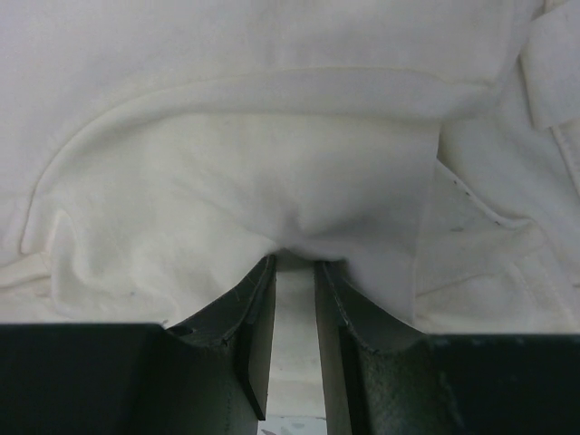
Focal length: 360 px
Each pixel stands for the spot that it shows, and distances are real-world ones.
line length pixel [201, 33] to pixel [221, 158]: 4.7 cm
pixel [381, 317] vs pixel [44, 315] closest: pixel [381, 317]
nearer the camera, pixel [541, 82] or pixel [221, 158]: pixel [541, 82]
